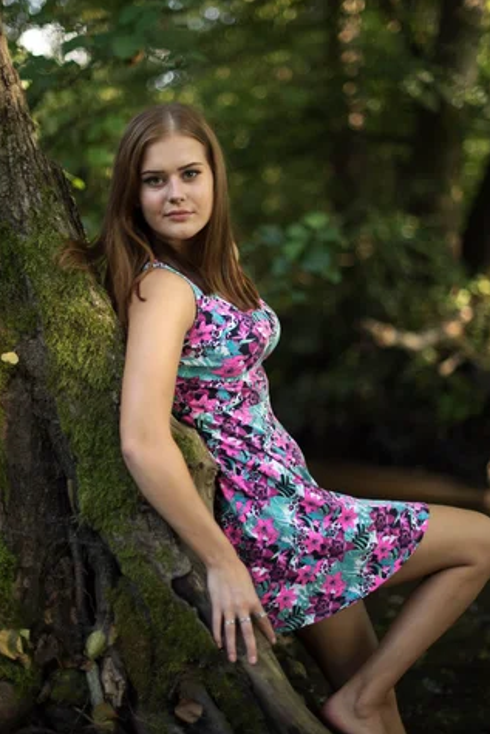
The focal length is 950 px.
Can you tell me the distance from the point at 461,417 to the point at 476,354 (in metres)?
0.56

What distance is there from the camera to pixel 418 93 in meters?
7.36

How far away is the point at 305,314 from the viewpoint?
924 cm

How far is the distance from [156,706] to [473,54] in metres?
6.56

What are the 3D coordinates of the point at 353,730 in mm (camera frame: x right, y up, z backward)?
(295, -989, -2613)

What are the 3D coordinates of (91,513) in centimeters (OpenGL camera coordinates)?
(-40, -39, -251)

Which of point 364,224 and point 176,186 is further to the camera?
point 364,224

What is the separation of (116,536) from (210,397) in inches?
18.8

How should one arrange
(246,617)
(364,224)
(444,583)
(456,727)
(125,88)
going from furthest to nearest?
(364,224), (125,88), (456,727), (444,583), (246,617)

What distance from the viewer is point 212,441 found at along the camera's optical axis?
8.76 feet

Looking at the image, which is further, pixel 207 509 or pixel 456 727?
pixel 456 727

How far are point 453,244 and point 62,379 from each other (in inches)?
262

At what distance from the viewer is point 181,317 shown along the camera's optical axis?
247 centimetres

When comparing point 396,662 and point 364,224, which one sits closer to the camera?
point 396,662

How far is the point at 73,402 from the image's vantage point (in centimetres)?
255

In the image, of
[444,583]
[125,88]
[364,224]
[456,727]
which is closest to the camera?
[444,583]

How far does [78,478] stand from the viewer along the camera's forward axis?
2.55 meters

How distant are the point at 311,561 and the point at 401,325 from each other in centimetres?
584

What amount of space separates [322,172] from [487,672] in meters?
7.49

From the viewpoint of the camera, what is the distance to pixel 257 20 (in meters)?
8.68

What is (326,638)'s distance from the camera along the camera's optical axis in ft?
9.44

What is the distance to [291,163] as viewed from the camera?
10.7 m

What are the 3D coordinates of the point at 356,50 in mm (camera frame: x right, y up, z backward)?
(1011, 2879, -8663)
